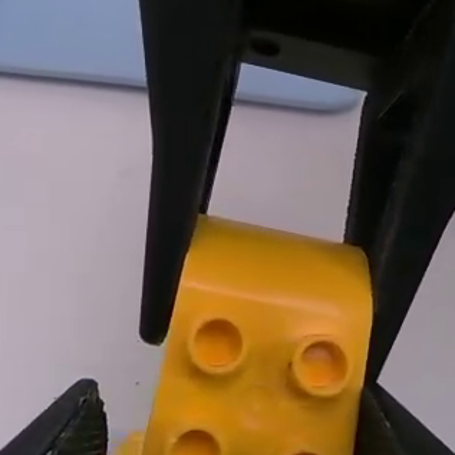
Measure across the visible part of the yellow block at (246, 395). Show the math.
Actual size ≈ 3.1 cm
Edges: (160, 381), (357, 414)
Size in the image = √((357 − 160)² + (414 − 381)²) = 200 px
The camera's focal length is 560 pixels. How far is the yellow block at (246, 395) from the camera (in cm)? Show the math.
Distance from the camera = focal length × actual size / size in the image = 560 × 3.1 / 200 = 8.7 cm
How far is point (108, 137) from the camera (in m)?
0.436
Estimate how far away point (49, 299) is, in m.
0.339
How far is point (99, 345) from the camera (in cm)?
32.1
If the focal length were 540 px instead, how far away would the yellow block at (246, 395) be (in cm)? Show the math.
Distance from the camera = focal length × actual size / size in the image = 540 × 3.1 / 200 = 8.4 cm
